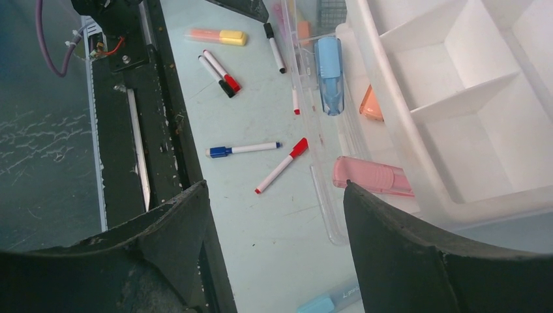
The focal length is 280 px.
In pixel coordinates where y counts downward from the top row, which of the blue-capped marker at (220, 151) or the pale blue highlighter at (327, 45) has the larger y value?

The blue-capped marker

Pulled directly away from the camera, would the blue-capped marker at (220, 151) lead the way ahead of the pale blue highlighter at (327, 45)?

Yes

Suppose a check flags an error unless the blue-capped marker at (220, 151) sits right of the gripper from the camera's view. Would the check pass?

No

In top-left-origin pixel coordinates, is the y of the red-capped marker at (300, 147) minus the y of the pale blue highlighter at (327, 45) negative or positive?

Positive

When rendering a z-buffer whose values increase with distance from the camera, which has the smaller value, the fat orange highlighter at (227, 37) or the pale blue highlighter at (327, 45)?

The pale blue highlighter

If the blue-capped marker at (220, 151) drifted to the right in the image, would it gain clearance from the pale blue highlighter at (327, 45)?

No

